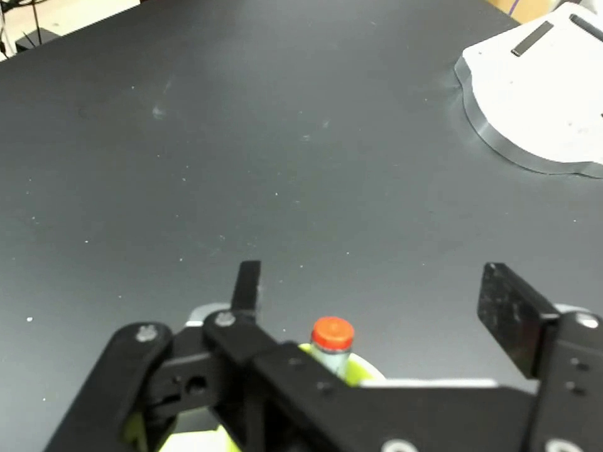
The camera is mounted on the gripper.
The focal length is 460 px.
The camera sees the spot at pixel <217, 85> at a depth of 41.7 cm.
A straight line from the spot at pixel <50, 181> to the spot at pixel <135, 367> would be 28.8 cm long.
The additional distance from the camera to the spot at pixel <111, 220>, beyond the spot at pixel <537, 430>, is 25.5 cm.
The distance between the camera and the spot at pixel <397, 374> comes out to 31.7 cm.
